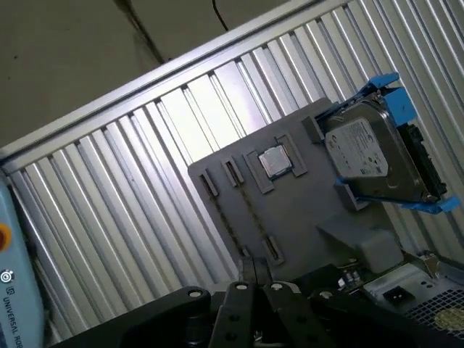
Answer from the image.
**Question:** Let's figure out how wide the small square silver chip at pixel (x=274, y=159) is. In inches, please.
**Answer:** 1.3 inches

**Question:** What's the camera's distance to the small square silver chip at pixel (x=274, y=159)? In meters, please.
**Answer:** 0.356 meters

